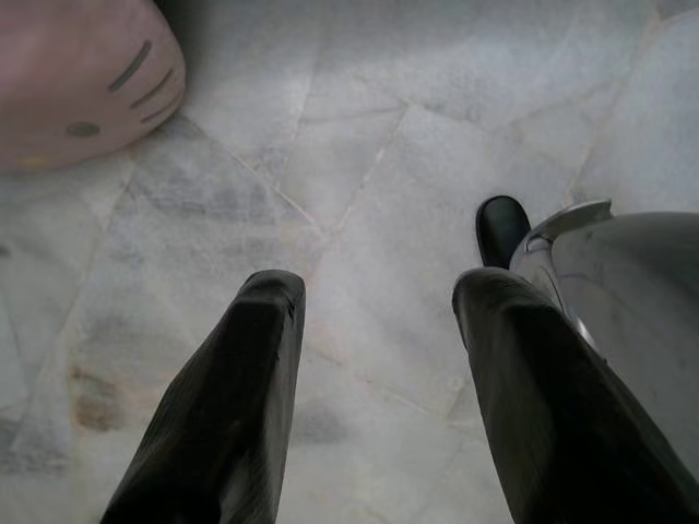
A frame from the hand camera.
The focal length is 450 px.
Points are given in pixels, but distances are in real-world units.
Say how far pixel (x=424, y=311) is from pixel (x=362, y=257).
I'd say 11.6 centimetres.
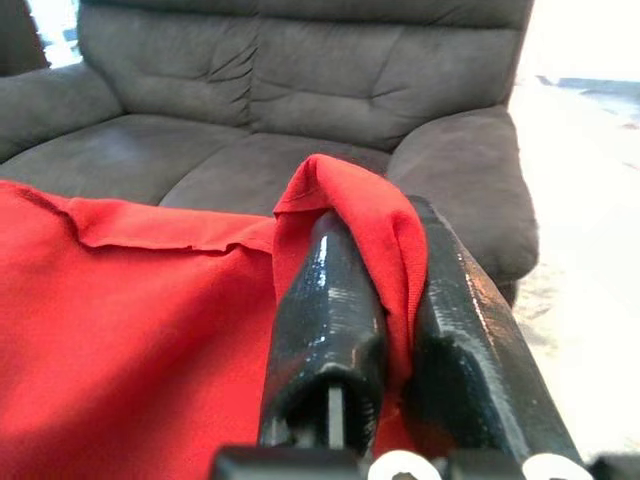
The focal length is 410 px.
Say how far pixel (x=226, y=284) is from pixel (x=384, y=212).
I'd say 5.7 centimetres.
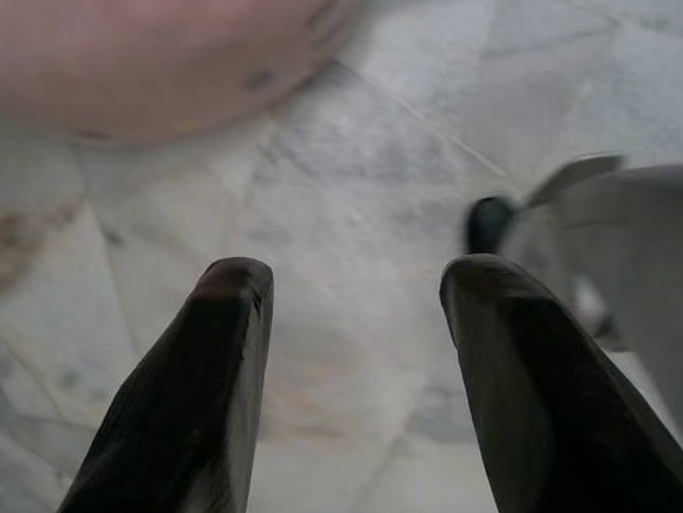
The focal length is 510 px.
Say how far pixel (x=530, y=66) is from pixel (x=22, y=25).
I'd say 49.9 centimetres.
